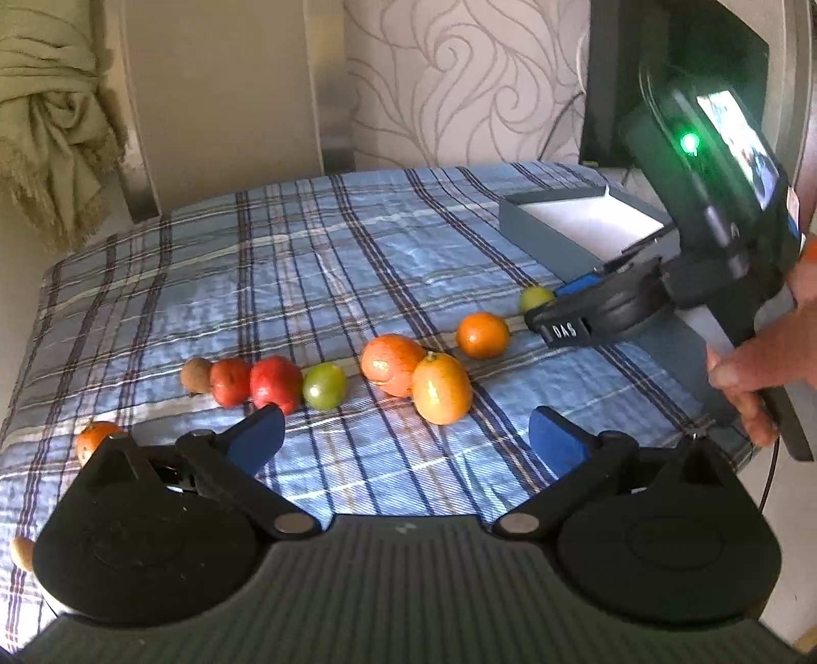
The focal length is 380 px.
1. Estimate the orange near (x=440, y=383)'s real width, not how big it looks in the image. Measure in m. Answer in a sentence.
To grasp the orange near (x=440, y=383), the gripper must open about 0.031 m.
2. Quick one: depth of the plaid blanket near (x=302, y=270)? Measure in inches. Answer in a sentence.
Measured from the camera, the plaid blanket near (x=302, y=270) is 13.5 in away.
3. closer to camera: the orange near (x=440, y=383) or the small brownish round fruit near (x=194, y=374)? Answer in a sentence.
Looking at the orange near (x=440, y=383) and the small brownish round fruit near (x=194, y=374), what sits nearer the lens is the orange.
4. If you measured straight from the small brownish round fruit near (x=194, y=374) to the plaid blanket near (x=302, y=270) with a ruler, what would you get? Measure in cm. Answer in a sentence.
In the real scene, the small brownish round fruit near (x=194, y=374) and the plaid blanket near (x=302, y=270) are separated by 15.4 cm, point to point.
